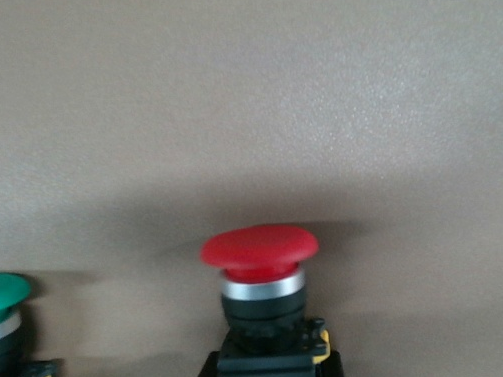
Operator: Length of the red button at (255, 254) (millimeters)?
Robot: 39 mm.
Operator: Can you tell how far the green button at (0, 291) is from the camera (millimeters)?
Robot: 145 mm.
